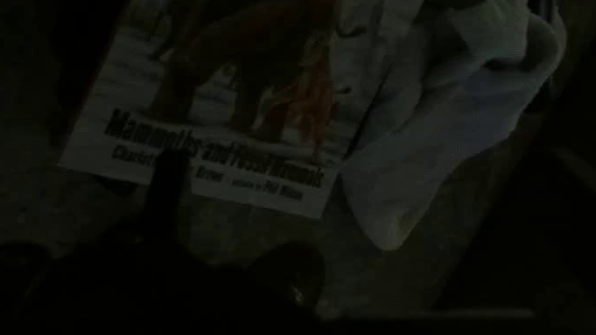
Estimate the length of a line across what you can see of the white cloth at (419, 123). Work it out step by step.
Real size ≈ 16.1 cm
Edge pixels: (347, 197), (529, 11)
Apparent size = √((529 - 347)² + (197 - 11)²) = 260 px
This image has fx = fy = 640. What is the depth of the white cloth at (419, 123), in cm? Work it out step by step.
Depth = focal length × real size / apparent size = 640 × 16.1 / 260 = 39.6 cm
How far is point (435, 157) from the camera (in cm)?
43.0
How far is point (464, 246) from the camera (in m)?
0.588
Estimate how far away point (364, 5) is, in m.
0.289
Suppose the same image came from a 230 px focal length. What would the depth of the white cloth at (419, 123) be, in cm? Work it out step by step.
Depth = focal length × real size / apparent size = 230 × 16.1 / 260 = 14.2 cm
